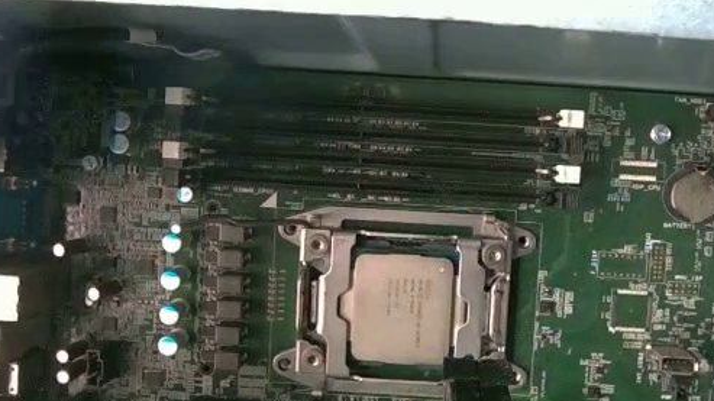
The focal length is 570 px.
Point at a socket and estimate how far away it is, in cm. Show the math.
Position in the image: (403, 303)
Edge pixels: (299, 295), (507, 309)
Size in pixels = sqrt((507 - 299)^2 + (309 - 295)^2) = 208 px
True size ≈ 8.4 cm
Depth = focal length * true size / size in pixels = 570 * 8.4 / 208 = 23.0 cm
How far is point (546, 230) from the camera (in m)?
0.235
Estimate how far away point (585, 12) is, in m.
0.083
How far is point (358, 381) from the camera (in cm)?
23.4
